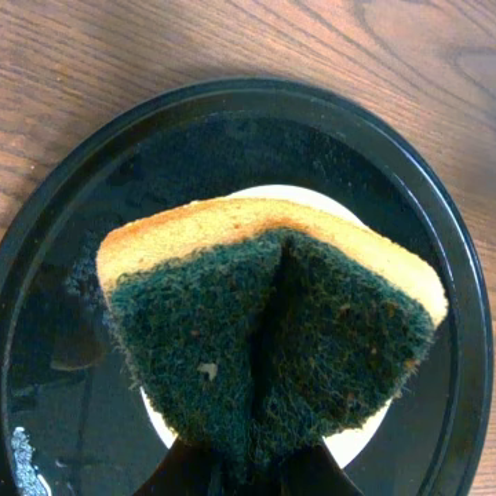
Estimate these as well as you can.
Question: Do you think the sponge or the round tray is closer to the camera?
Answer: the sponge

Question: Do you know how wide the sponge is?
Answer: 47 mm

